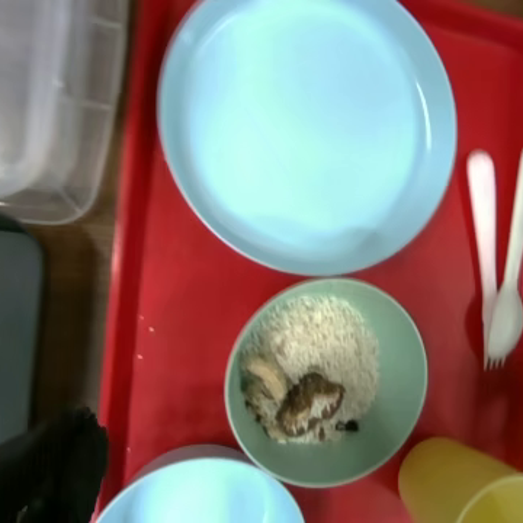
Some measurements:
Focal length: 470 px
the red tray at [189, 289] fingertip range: 0.207m
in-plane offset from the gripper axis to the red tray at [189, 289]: left by 0.085m / down by 0.067m
